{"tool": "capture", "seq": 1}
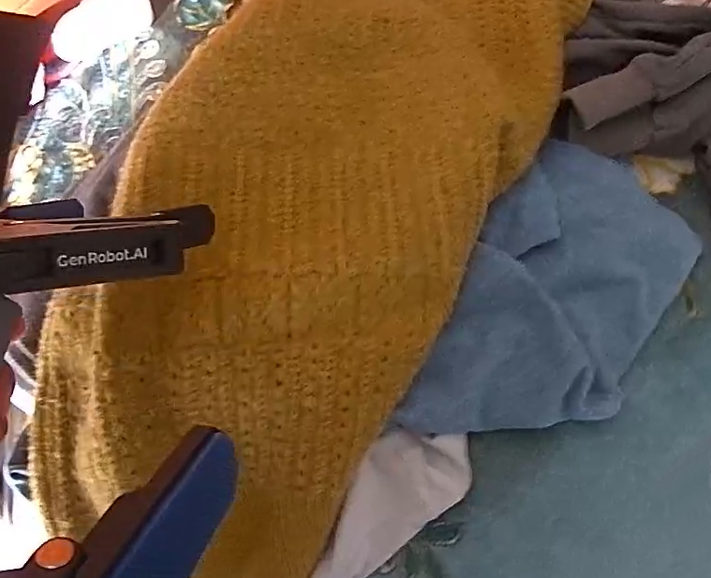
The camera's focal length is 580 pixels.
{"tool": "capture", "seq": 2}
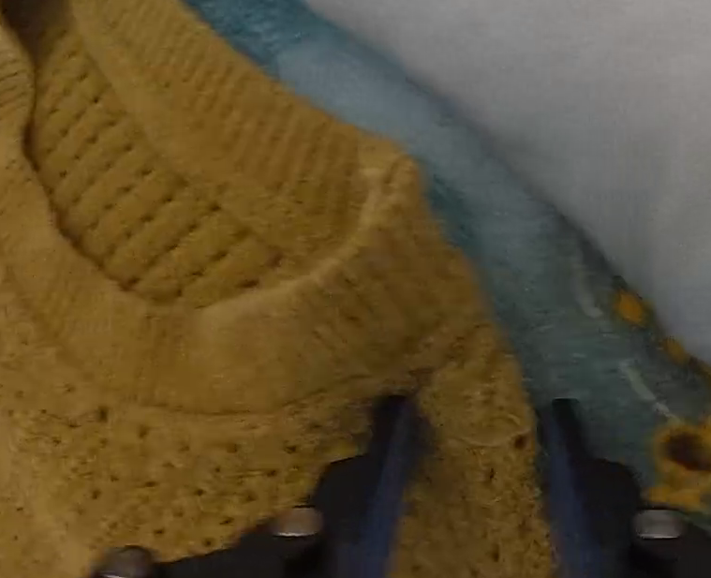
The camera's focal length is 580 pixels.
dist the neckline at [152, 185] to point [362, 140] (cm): 4.3
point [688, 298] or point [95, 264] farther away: point [95, 264]
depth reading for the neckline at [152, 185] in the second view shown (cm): 10.9
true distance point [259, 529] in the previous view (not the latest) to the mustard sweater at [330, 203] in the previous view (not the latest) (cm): 17.6
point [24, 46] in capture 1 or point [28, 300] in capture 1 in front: point [24, 46] in capture 1
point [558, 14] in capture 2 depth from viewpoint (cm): 6.8
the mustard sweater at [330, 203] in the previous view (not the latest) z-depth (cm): 30.6
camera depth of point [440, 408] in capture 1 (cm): 30.8
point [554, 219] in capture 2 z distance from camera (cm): 10.3
